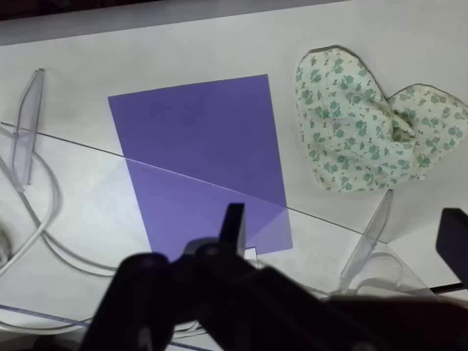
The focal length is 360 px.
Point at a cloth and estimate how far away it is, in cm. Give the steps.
Location: (375, 138)
Opposite edges: (296, 103), (437, 162)
Size in the image = √((437 - 296)² + (162 - 103)²) = 153 px
Real size ≈ 27.8 cm
Distance = focal length · real size / size in the image = 360 · 27.8 / 153 = 65.4 cm
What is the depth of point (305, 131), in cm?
61.1
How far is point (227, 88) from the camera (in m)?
0.585
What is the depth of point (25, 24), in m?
0.528
